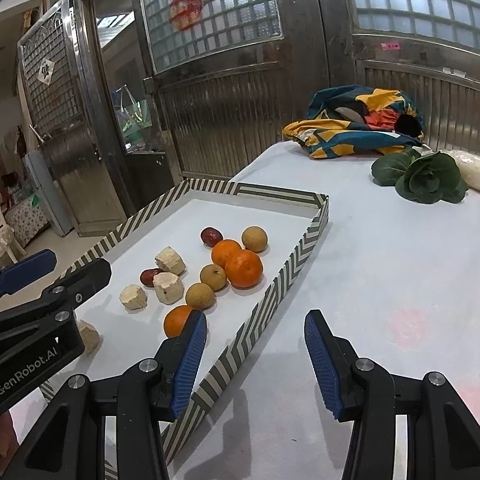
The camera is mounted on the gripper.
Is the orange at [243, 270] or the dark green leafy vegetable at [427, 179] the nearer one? the orange
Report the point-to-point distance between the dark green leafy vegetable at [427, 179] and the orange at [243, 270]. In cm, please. 32.7 cm
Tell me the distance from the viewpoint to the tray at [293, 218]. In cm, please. 30.3 cm
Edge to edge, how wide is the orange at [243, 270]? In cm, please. 3.3 cm
